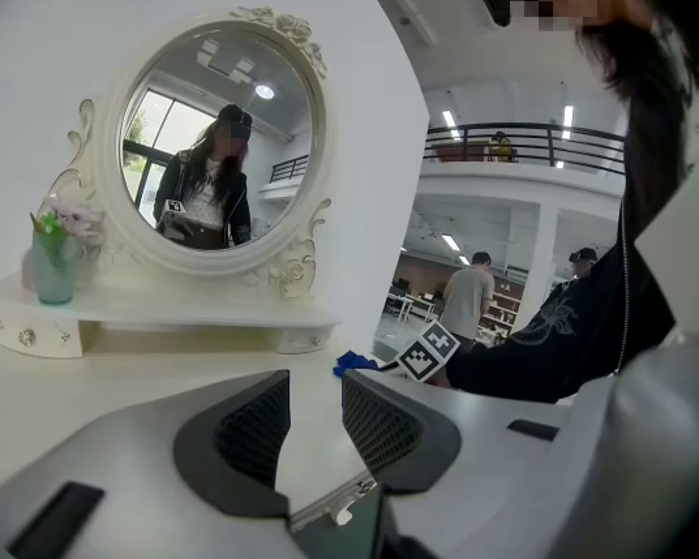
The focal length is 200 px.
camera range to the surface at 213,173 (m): 0.328
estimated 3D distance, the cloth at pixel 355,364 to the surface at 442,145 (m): 3.683
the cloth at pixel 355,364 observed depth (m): 0.452
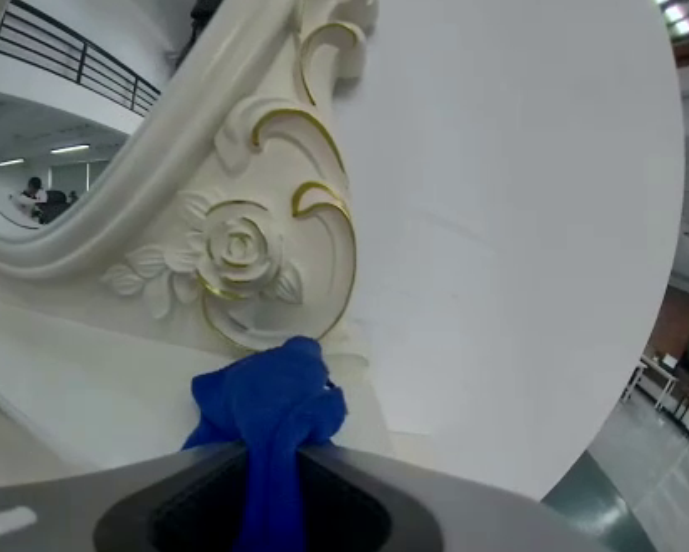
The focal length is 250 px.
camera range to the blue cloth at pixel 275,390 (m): 0.102
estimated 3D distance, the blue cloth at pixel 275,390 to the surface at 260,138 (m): 0.153
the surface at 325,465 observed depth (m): 0.073
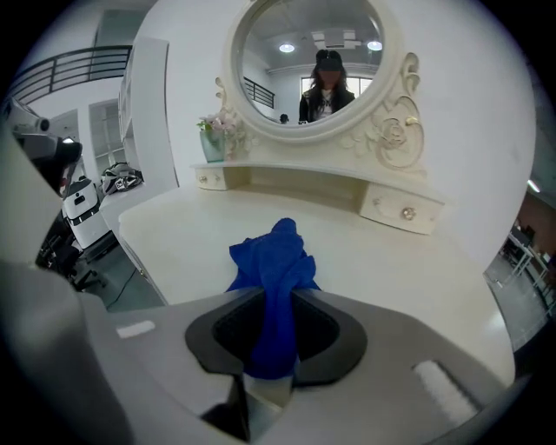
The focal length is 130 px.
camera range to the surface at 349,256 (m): 0.167
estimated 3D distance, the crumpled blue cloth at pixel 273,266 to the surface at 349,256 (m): 0.120
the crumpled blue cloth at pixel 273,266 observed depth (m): 0.107
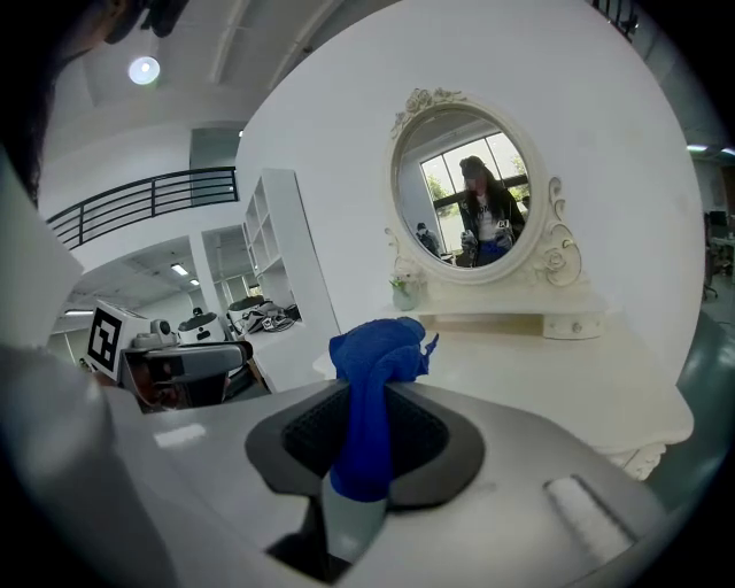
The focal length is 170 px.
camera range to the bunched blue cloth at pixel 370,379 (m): 0.098
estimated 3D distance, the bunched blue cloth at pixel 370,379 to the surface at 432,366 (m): 0.386
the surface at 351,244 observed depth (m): 0.925
